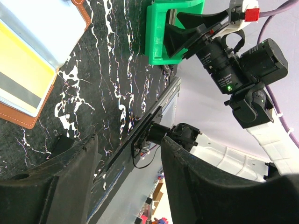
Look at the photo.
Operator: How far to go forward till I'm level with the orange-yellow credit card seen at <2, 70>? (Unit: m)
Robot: 0.062
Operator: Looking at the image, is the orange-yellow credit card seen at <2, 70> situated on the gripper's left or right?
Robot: left
